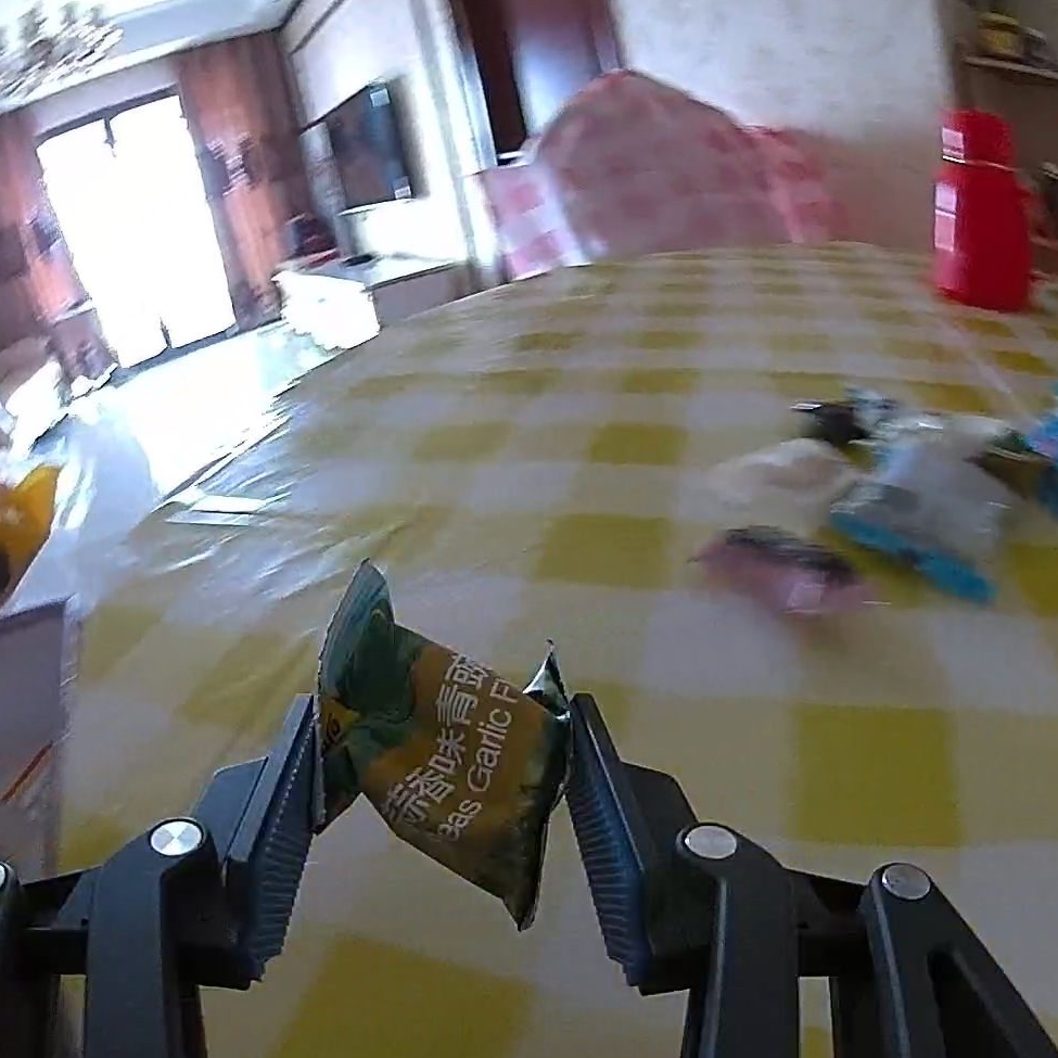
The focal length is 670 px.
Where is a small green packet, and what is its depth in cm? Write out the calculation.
Position in the image: (460, 755)
Opposite edges: (318, 687), (557, 796)
Apparent span = √((557 - 318)² + (796 - 687)²) = 263 px
True span ≈ 4.4 cm
Distance = focal length · true span / apparent span = 670 · 4.4 / 263 = 11.2 cm
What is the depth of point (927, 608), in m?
0.22
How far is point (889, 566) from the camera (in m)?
0.24
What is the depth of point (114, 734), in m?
0.25
